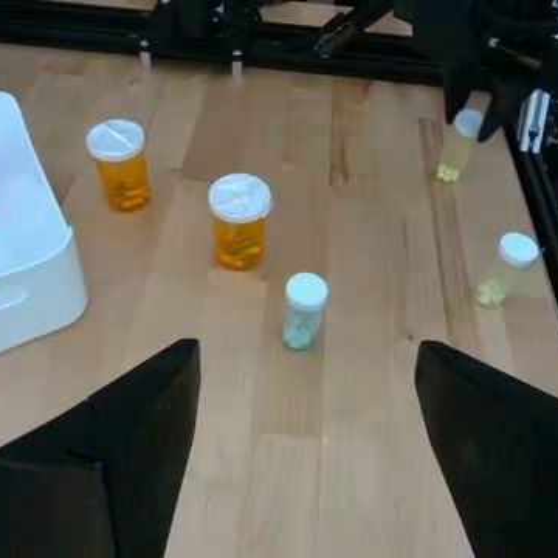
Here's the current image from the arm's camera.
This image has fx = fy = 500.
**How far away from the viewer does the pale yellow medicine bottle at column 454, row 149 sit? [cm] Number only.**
46.8

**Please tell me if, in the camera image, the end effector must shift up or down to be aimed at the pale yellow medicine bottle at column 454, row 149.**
up

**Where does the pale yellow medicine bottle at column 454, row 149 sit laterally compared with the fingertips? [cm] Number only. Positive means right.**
+16.9

